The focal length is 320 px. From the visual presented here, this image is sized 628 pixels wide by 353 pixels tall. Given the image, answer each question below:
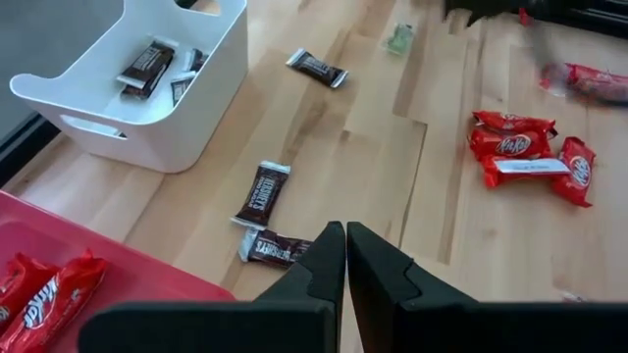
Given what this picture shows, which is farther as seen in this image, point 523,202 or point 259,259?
point 523,202

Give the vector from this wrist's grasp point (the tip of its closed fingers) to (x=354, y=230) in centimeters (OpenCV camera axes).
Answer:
(0.1, -0.4, -1.4)

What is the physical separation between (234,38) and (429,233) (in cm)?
26.5

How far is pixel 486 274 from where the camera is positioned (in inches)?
10.63

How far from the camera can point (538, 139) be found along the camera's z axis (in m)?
0.324

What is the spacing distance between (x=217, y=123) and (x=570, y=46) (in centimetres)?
49.7

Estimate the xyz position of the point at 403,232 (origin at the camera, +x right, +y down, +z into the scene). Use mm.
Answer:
(78, 48, 287)

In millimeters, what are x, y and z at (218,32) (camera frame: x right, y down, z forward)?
(-116, -172, 371)

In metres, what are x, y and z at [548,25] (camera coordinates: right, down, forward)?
(0.347, -0.231, 0.472)

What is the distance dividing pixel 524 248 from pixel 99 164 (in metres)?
0.408

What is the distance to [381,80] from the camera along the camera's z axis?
39.0 centimetres

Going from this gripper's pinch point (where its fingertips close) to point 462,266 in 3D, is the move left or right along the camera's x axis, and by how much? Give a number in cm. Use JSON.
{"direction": "right", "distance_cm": 11.6}

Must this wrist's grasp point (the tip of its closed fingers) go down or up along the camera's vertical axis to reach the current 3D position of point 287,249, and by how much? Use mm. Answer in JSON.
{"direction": "down", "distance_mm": 38}

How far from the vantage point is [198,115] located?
285mm

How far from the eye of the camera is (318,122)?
350 millimetres

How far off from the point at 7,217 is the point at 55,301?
4.09 inches

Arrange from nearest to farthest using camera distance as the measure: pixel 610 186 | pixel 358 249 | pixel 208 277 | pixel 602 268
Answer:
1. pixel 358 249
2. pixel 208 277
3. pixel 602 268
4. pixel 610 186

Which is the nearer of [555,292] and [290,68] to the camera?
[555,292]

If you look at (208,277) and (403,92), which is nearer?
(208,277)

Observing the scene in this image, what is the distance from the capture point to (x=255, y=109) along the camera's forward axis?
35.6 centimetres

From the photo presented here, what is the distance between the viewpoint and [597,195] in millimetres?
317

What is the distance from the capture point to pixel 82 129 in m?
0.267

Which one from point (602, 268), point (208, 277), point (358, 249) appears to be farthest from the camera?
point (602, 268)

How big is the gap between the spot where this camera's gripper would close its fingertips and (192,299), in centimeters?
18.9

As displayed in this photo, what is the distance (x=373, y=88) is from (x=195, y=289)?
0.291 meters

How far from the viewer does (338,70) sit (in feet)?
1.257

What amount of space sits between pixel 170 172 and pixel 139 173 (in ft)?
0.104
